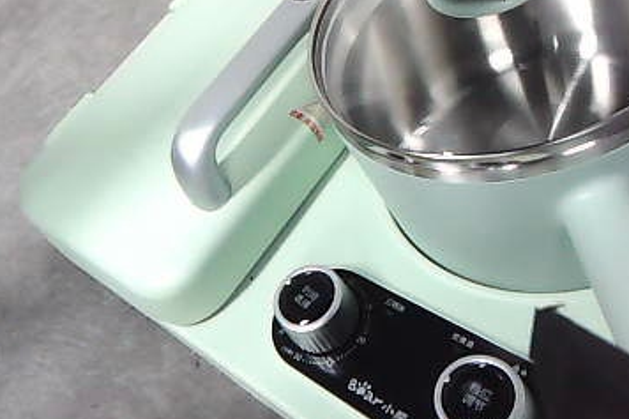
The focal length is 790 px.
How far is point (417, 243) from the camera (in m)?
0.353
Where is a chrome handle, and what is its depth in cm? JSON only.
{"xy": [200, 175], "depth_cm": 37.2}
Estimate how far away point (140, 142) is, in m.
0.438
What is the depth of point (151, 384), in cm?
44.5
